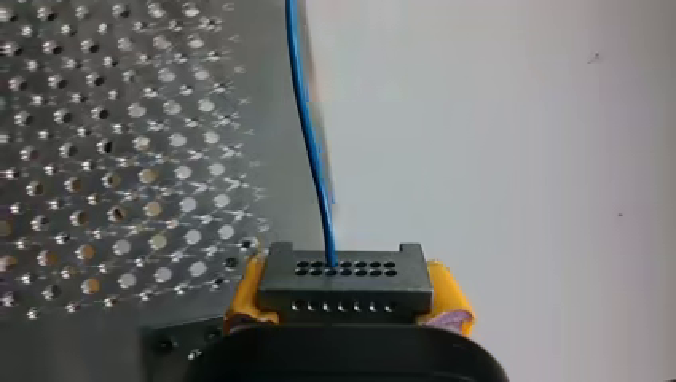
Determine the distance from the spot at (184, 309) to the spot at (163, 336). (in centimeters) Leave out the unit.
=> 1.9
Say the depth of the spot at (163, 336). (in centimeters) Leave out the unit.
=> 28.5
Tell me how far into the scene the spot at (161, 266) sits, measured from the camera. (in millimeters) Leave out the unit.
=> 288
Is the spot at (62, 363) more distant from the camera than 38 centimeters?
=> Nope
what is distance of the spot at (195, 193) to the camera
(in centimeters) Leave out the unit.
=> 29.5
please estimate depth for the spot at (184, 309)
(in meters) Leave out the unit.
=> 0.291
